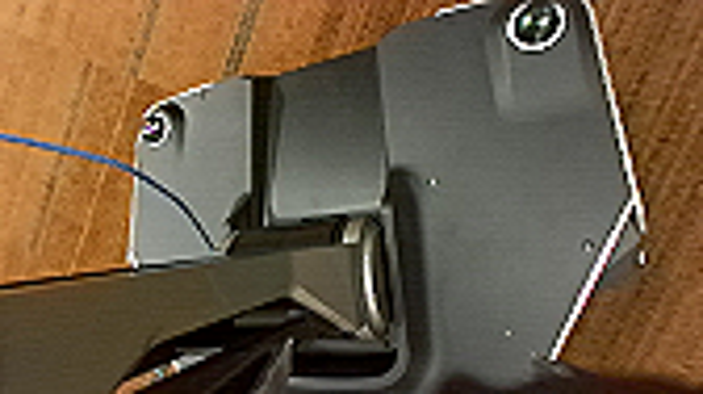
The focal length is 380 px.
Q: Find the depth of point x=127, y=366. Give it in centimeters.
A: 15.2 cm
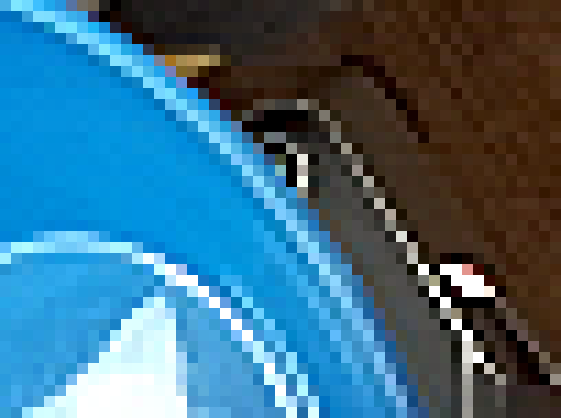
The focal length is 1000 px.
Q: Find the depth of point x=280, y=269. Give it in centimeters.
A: 12.4 cm
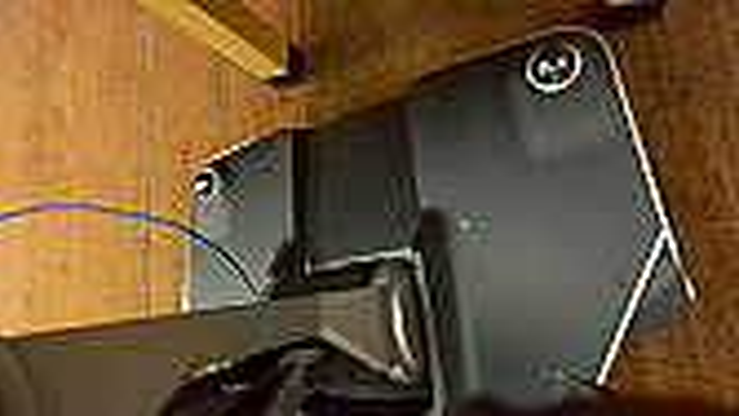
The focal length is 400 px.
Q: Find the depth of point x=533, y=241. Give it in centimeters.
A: 40.6 cm
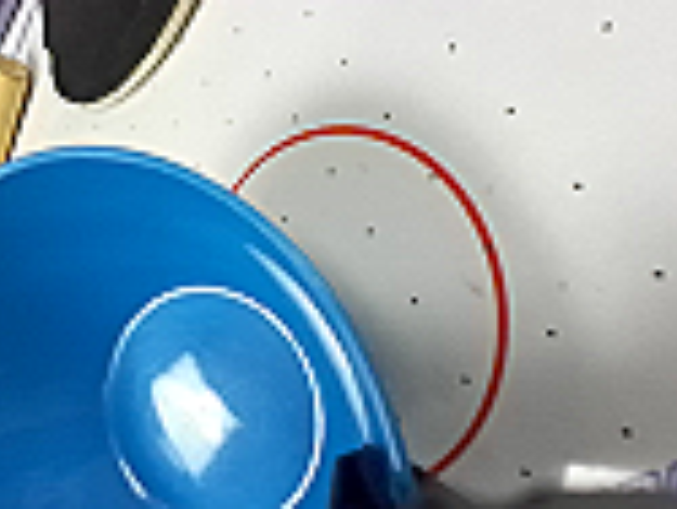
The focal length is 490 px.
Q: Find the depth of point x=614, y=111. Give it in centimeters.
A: 11.4 cm
